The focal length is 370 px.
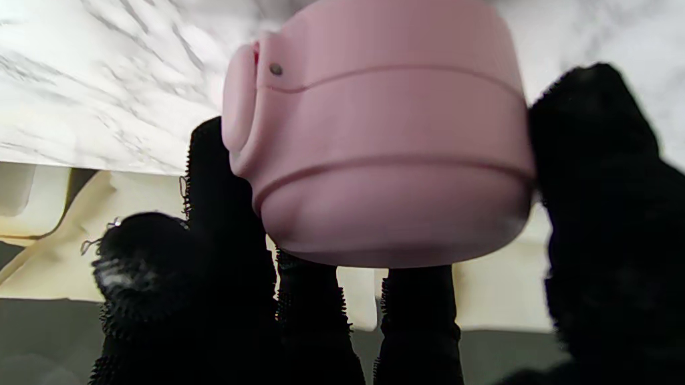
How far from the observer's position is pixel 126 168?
33.9cm

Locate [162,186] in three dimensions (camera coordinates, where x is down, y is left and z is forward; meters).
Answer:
(-0.008, 0.214, 0.418)

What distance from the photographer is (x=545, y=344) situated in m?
0.61

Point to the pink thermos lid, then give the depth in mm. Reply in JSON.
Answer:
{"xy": [383, 123], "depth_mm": 67}

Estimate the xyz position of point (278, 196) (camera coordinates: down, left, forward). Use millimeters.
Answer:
(1, 13, 75)

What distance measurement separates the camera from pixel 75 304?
1.237ft

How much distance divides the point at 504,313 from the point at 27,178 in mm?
659

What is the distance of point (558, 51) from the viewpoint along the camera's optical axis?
0.479 feet

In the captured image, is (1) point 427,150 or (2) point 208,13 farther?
(2) point 208,13

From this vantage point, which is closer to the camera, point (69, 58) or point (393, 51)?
point (393, 51)

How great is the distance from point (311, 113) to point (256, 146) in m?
0.01

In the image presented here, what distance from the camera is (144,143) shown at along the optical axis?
0.26 metres

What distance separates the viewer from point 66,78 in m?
0.17

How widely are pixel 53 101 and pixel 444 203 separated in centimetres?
23.0

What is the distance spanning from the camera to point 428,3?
7.2 centimetres

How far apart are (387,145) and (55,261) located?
443 mm

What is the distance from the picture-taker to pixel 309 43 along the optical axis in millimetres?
74

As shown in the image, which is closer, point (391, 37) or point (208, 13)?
point (391, 37)
